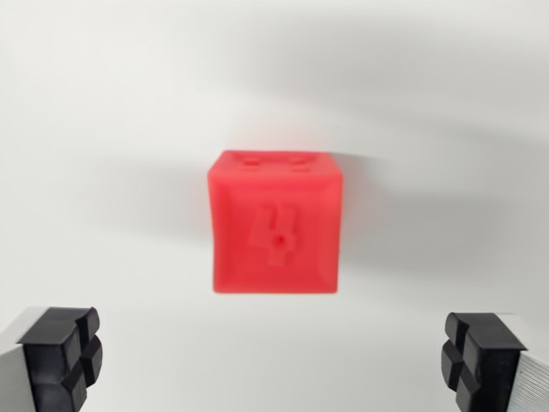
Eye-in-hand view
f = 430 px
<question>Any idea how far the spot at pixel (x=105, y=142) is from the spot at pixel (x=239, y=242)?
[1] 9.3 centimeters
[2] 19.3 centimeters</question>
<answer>[1]</answer>
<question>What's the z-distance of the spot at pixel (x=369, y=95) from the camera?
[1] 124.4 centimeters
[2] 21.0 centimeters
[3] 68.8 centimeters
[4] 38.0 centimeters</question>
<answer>[2]</answer>
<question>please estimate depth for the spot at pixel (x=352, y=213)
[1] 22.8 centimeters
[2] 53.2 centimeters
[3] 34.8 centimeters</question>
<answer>[1]</answer>
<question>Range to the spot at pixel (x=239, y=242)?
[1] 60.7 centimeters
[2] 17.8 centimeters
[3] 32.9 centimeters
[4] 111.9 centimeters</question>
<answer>[2]</answer>
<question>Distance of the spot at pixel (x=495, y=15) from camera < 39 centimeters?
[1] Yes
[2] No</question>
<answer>[1]</answer>
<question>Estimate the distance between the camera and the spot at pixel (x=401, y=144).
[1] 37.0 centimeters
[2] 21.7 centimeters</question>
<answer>[2]</answer>
